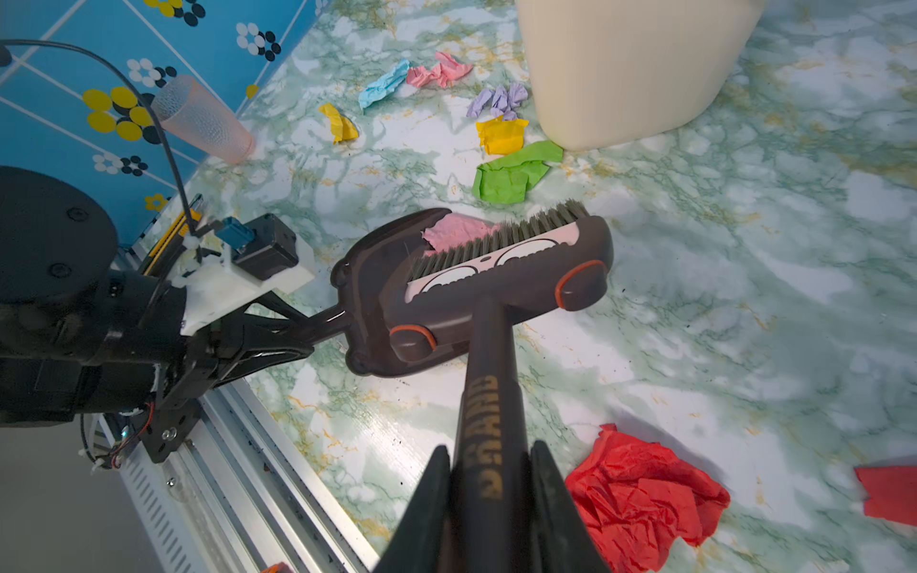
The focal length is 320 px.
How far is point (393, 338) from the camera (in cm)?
17.7
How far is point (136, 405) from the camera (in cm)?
39.1
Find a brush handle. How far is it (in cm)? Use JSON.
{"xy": [492, 472], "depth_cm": 8.1}
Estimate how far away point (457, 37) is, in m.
0.466
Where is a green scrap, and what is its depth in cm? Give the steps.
Pixel: (504, 180)
Edges: (474, 194), (562, 158)
Size in pixels = sqrt((562 - 474)^2 + (194 - 158)^2) = 95 px
Physical size ≈ 10.2 cm
Distance from the camera = focal length * physical size / size in pixels = 320 * 10.2 / 95 = 34.4 cm
